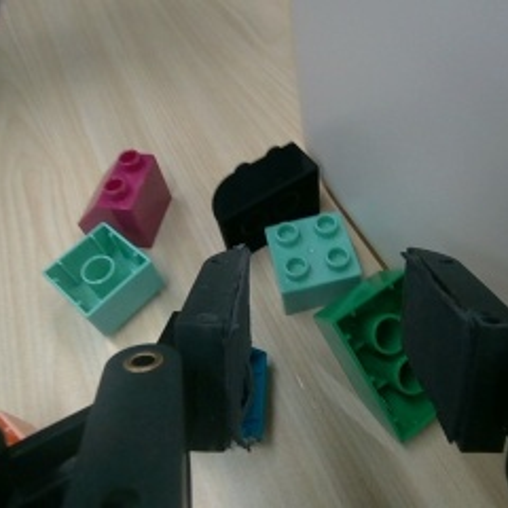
1. If the robot picked up the black brick located at column 269, row 191, which horizontal direction would it need to carry it to reach the green brick located at column 373, row 352?
(A) left (B) right
(B)
2. Quick one: the black brick located at column 269, row 191 wider than 5 cm?
(A) Yes (B) No
(B)
3. the move from the mint brick located at column 312, row 259 to the black brick located at column 269, row 191 in camera left/right, up/down, forward/back?
(A) 1.7 cm left, then 2.7 cm down, then 0.5 cm forward (B) 1.7 cm left, then 2.7 cm up, then 0.5 cm forward
(B)
4. quick one: in the image, would the black brick located at column 269, row 191 go down or up to get to the green brick located at column 373, row 352?
(A) up (B) down
(B)
